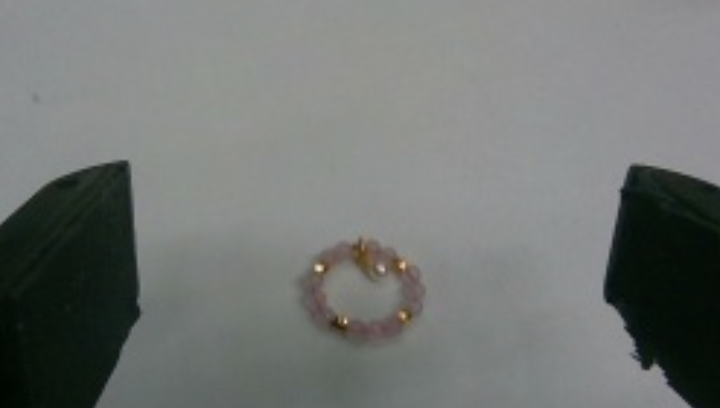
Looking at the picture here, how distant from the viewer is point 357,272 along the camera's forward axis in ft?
0.52

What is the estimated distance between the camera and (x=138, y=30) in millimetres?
194

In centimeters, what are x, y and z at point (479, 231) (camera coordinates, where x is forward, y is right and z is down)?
(17.1, 3.1, 0.7)

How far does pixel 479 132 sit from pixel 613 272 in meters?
0.10

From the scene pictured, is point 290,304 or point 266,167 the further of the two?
point 266,167

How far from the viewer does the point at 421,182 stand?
177 mm

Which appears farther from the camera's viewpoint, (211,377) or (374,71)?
(374,71)

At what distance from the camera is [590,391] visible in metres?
0.15

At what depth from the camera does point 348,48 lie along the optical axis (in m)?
0.20

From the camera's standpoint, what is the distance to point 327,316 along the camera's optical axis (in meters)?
0.15

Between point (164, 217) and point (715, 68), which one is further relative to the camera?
point (715, 68)

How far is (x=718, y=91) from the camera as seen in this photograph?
0.22 metres

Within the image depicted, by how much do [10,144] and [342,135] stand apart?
91 mm

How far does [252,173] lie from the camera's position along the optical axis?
0.556 feet

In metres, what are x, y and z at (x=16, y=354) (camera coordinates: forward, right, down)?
(0.063, -0.035, 0.015)

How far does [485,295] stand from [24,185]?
119 millimetres

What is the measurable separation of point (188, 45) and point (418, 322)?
0.366ft

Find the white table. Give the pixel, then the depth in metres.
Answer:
[281,4], 0.213 metres
